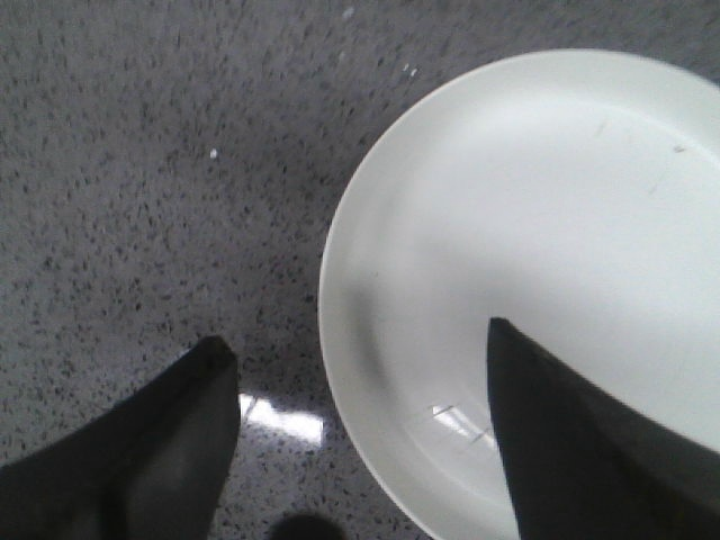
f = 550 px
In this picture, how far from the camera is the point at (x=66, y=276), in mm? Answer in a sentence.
The depth is 205 mm.
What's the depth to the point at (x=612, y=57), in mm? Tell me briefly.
Roughly 198 mm.
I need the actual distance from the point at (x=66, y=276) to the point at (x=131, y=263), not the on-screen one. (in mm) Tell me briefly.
Approximately 24 mm.
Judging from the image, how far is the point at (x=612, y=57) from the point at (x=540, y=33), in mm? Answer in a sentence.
The distance is about 33 mm.
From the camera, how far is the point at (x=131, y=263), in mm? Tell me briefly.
Estimated at 206 mm.
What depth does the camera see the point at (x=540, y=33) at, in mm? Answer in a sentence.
The depth is 220 mm.
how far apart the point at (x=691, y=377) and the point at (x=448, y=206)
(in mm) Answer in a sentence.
They're about 106 mm apart.
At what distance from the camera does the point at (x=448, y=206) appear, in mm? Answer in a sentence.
Its depth is about 206 mm.
